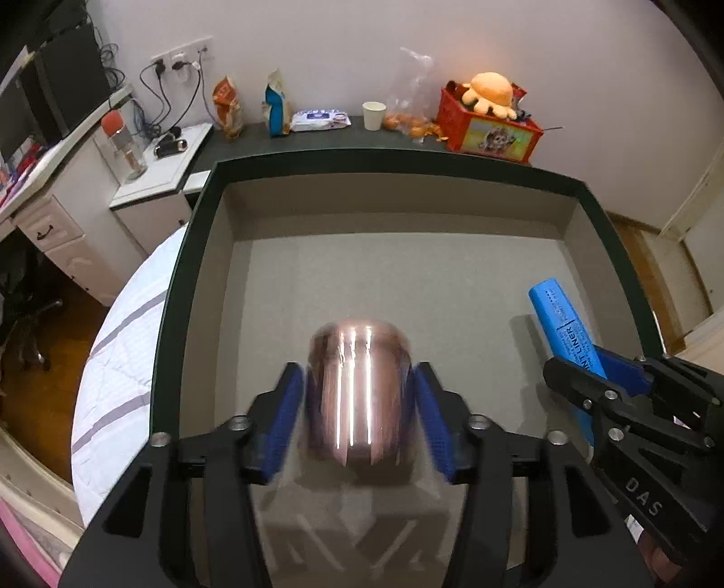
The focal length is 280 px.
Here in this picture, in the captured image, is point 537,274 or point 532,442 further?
point 537,274

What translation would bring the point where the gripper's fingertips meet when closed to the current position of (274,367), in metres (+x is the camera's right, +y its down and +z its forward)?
(-0.043, 0.003, 0.013)

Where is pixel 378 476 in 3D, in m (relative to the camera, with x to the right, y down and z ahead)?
(0.012, 0.090, 0.119)

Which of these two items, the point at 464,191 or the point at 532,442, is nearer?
the point at 532,442

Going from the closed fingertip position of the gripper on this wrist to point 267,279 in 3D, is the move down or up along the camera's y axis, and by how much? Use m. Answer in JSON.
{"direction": "up", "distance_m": 0.046}

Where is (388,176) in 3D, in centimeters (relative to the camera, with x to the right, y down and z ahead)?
(2.2, -7.6, 16.4)

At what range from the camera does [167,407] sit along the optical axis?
0.288 ft

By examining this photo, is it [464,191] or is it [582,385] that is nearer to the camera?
[582,385]

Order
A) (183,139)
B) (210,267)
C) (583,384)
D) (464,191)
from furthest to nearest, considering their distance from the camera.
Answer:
1. (183,139)
2. (464,191)
3. (210,267)
4. (583,384)

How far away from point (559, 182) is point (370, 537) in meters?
0.268

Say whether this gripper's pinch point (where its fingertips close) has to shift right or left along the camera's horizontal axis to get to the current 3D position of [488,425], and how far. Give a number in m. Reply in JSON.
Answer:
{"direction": "right", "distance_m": 0.041}

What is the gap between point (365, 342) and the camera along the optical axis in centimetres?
10.0

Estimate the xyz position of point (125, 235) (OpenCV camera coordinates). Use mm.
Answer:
(-807, -219, 718)

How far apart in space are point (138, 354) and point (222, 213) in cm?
10.9

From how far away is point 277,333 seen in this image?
153 millimetres

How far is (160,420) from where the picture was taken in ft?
0.268

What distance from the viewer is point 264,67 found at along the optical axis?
642 millimetres

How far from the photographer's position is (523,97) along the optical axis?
2.395 ft

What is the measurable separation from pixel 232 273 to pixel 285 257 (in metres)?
0.036

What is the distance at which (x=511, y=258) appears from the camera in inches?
7.24

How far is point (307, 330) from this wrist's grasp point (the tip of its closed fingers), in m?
0.039

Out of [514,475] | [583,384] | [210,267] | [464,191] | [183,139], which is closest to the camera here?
[514,475]

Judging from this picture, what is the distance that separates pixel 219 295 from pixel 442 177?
15.8 cm

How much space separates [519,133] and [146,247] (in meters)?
1.375

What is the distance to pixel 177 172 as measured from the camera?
649mm

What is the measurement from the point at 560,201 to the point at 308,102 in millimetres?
927

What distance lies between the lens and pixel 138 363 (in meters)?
0.138
